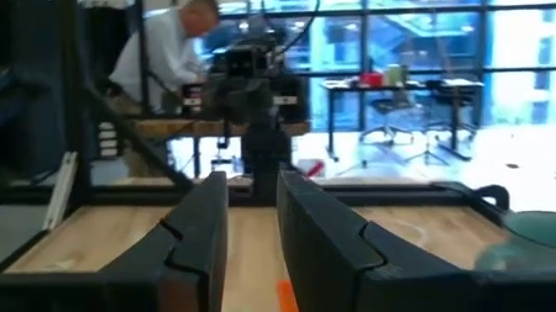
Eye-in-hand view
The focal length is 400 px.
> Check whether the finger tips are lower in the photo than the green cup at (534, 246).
no
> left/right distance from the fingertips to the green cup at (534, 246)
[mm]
284 mm to the right
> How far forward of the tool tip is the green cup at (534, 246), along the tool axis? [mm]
217 mm
